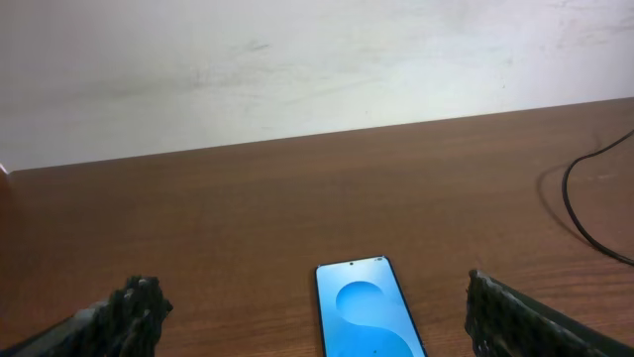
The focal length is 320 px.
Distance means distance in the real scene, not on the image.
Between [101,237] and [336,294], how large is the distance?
312 millimetres

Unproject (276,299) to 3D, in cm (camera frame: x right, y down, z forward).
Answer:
(-3.8, 11.2, 29.8)

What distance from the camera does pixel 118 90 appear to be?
0.542 meters

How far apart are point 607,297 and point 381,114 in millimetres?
420

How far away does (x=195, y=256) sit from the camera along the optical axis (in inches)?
14.09

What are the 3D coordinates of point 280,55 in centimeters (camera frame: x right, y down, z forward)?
(-6.2, -20.7, 53.6)

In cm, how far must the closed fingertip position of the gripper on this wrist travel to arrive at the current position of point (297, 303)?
21.4

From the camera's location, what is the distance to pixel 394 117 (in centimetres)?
60.9

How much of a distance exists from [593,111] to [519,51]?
0.188 m

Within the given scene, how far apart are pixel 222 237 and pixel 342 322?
185mm

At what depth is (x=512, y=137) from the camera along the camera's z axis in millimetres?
533

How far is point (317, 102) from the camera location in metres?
0.582

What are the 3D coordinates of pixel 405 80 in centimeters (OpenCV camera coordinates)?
(15.7, -17.6, 57.5)

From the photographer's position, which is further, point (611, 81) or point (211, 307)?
point (611, 81)

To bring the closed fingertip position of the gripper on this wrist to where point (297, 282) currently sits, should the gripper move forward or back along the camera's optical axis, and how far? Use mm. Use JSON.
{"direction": "forward", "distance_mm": 219}

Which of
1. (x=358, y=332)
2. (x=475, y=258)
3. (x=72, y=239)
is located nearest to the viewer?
(x=358, y=332)

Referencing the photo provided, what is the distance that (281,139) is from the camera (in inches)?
24.02

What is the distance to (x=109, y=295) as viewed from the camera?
0.321 meters

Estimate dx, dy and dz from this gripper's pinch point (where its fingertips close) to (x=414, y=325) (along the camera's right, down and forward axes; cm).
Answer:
(8.0, 8.6, 16.6)

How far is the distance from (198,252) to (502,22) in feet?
1.943

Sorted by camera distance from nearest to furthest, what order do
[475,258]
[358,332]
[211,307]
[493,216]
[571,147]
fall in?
[358,332] < [211,307] < [475,258] < [493,216] < [571,147]

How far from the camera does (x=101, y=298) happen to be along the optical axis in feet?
1.040

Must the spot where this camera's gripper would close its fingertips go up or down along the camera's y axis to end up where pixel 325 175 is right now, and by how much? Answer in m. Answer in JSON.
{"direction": "up", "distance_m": 0.040}

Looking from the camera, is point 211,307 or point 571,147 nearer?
point 211,307

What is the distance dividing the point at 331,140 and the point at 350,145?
41mm

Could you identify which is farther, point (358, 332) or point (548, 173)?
point (548, 173)

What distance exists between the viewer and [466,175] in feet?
1.475
